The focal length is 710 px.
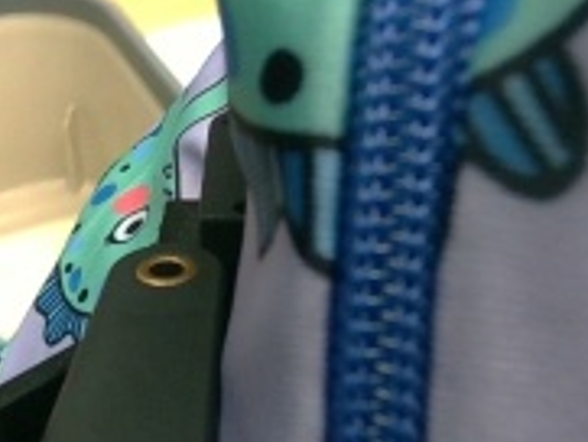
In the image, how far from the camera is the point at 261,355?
0.061m

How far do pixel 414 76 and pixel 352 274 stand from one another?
1.6 cm

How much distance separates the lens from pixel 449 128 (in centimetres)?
5.3

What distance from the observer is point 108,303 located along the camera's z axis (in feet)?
0.243

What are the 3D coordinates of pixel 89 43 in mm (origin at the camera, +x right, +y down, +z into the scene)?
(-72, -62, 242)

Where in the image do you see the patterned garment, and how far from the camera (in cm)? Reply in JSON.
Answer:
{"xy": [482, 287], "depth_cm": 5.4}

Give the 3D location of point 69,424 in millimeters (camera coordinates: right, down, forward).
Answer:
(-19, 17, 60)

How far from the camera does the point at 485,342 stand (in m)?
0.054

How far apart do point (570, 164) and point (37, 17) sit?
230mm

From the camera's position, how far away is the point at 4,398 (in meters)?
0.072

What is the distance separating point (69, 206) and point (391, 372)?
250 millimetres

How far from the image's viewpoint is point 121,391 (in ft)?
0.209

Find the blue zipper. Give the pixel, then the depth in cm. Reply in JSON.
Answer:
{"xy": [397, 222], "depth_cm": 5.4}

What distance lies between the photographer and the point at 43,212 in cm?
28.1

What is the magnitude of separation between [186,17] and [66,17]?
0.199 m

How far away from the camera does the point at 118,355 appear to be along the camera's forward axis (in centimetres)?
6.7
